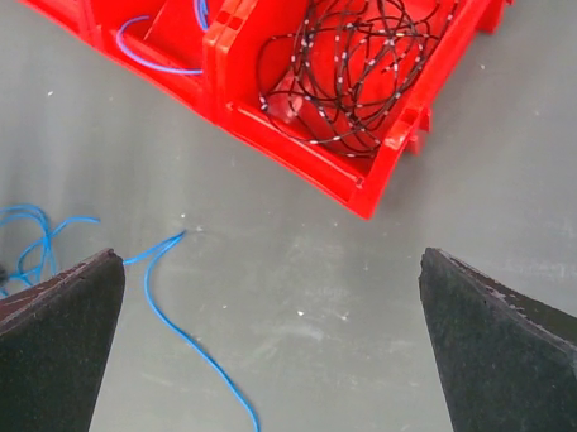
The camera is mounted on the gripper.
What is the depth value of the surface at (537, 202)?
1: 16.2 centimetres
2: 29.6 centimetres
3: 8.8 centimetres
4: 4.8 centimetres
2
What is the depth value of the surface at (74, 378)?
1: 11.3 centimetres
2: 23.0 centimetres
1
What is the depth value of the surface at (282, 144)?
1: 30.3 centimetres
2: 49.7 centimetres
1
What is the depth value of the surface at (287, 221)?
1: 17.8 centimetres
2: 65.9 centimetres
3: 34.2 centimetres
3
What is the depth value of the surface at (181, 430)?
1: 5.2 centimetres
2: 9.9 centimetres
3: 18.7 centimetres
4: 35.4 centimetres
4
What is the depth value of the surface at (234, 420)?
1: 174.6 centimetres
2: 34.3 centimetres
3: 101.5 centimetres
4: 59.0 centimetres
2
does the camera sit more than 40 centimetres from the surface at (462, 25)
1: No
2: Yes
1
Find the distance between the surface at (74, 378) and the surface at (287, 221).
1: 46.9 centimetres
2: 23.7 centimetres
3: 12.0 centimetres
2
